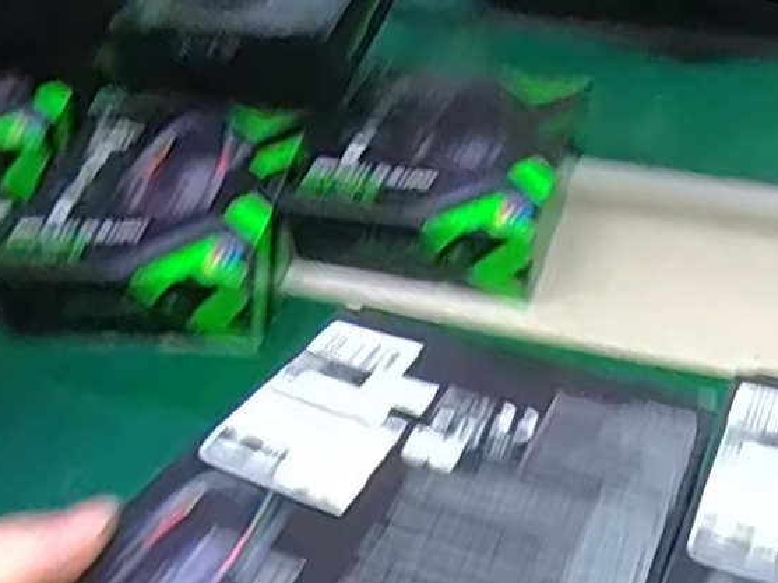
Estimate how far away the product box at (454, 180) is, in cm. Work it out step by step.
Edge pixels: (306, 137), (560, 188)
Real size ≈ 17.2 cm
Size in pixels = sqrt((560 - 306)^2 + (188 - 137)^2) = 259 px
Focal length ≈ 960 px
Depth = focal length * real size / size in pixels = 960 * 17.2 / 259 = 63.8 cm
